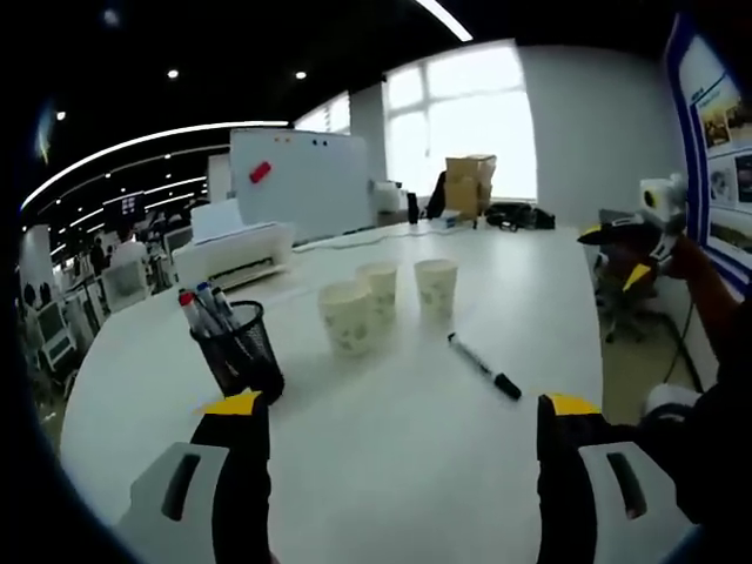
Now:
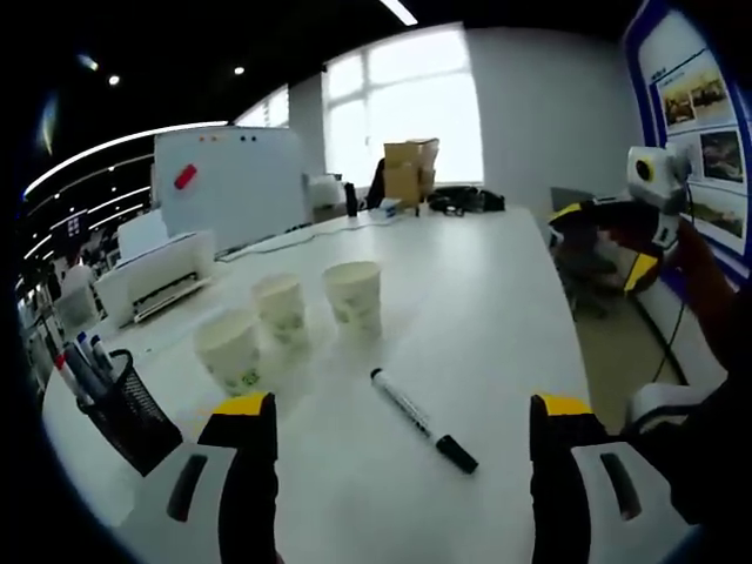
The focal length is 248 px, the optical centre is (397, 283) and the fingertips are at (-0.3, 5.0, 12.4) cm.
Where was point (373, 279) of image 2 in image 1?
[453, 271]
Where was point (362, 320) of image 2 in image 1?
[442, 301]
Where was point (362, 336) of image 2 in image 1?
[438, 315]
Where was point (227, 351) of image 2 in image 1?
[351, 308]
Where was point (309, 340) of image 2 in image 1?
[396, 315]
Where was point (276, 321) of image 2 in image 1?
[380, 295]
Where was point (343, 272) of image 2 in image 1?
[430, 264]
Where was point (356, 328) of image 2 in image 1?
[435, 309]
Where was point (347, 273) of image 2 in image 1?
[433, 265]
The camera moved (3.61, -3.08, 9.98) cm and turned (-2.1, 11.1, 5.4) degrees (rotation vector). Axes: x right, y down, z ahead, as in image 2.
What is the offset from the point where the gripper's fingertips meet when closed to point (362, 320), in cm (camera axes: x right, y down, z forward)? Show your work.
Match in image 1: (442, 301)
Lens distortion: small
Without the rotation = (442, 301) rotated by (2.1, -11.1, -5.4) degrees = (395, 290)
Disparity in x = 395 - 362 = 33 px
Pixels from centre = 395 - 397 = -2 px
Depth = (focal length × move right - pixels from centre × move ahead) / disparity = (248 × 3.61 - (-2) × 9.98) / 33 = (895.28 - (-19.96)) / 33 = 915.24 / 33 = 27.7 cm
Right of the camera = (x - centre x) × depth / focal length = (362 - 397) × 27.7 / 248 = -3.9 cm
Down from the camera = (y - centre y) × depth / focal length = (320 - 283) × 27.7 / 248 = 4.1 cm
Offset = (right, down, depth) - fingertips = (-3.9, 4.1, 27.7) - (-0.3, 5.0, 12.4) = (-3.6, -0.9, 15.3) cm
Would the fingertips close on that exact spot? no
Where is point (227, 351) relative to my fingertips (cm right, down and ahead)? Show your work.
Match in image 1: (351, 308)
Lens distortion: too large to triangulate
Depth ≈ 16.3 cm
Right of the camera ≈ -14.0 cm
Down from the camera ≈ 5.7 cm
Offset = (right, down, depth) - fingertips = (-14.0, 5.7, 16.3) - (-0.3, 5.0, 12.4) = (-13.7, 0.7, 3.9) cm
Would the fingertips close on that exact spot? no
